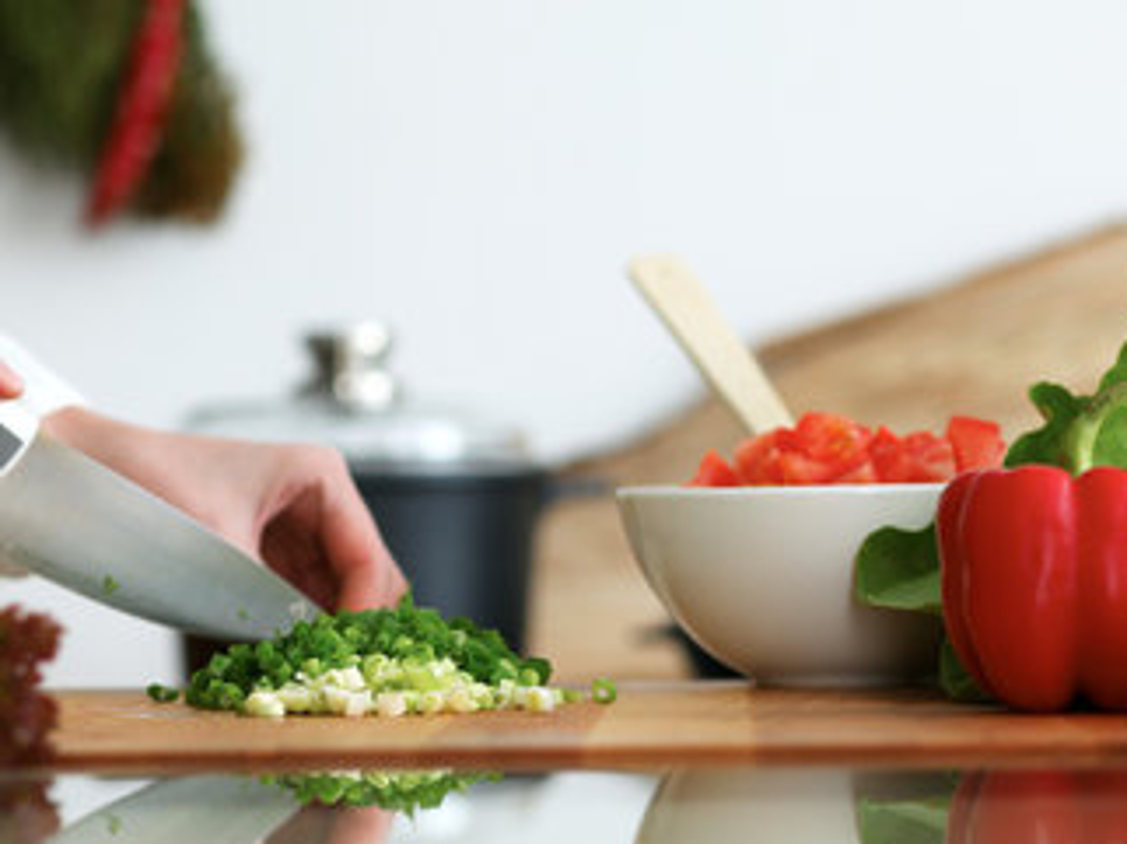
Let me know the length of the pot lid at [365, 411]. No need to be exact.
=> around 0.2 metres
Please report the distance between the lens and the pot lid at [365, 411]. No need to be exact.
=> Close to 1.9 metres.
